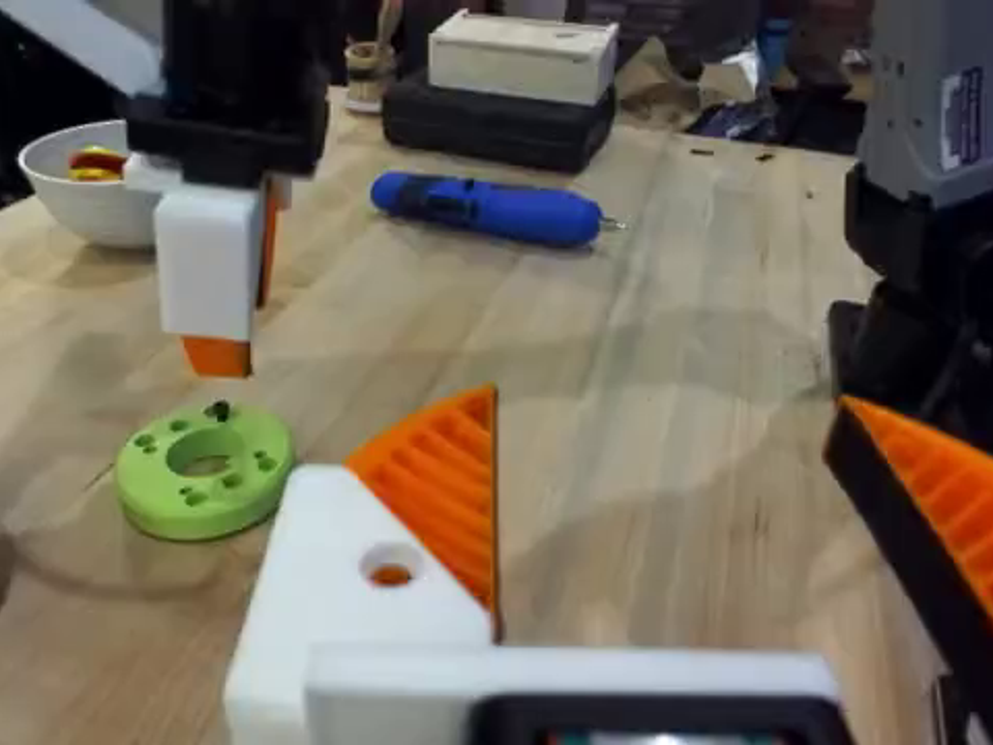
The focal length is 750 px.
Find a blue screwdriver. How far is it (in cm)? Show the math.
Location: (557, 218)
Edge pixels: (373, 188), (620, 229)
Size in pixels = √((620 - 373)² + (229 - 188)²) = 250 px
Actual size ≈ 22.5 cm
Depth = focal length · actual size / size in pixels = 750 · 22.5 / 250 = 67.5 cm
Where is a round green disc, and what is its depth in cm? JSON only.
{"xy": [203, 468], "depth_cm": 40.2}
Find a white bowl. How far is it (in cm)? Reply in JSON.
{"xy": [102, 210], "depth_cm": 55.4}
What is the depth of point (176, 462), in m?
0.394
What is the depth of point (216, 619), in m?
0.331
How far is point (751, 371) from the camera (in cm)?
50.7
